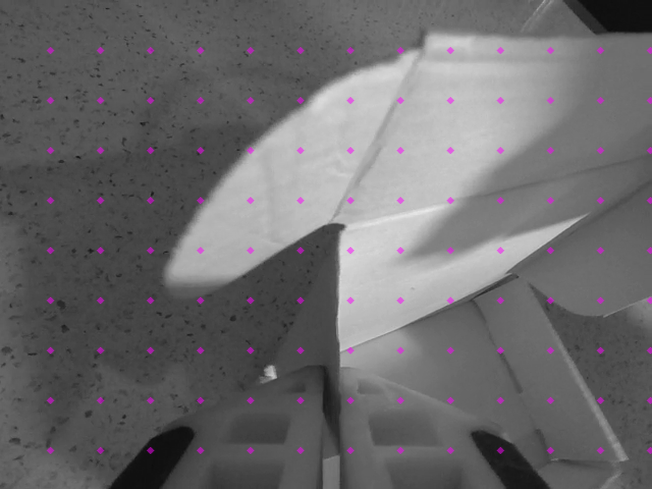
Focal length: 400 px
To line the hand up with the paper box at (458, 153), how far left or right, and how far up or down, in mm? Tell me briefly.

Roughly 22 millimeters right and 56 millimeters up.

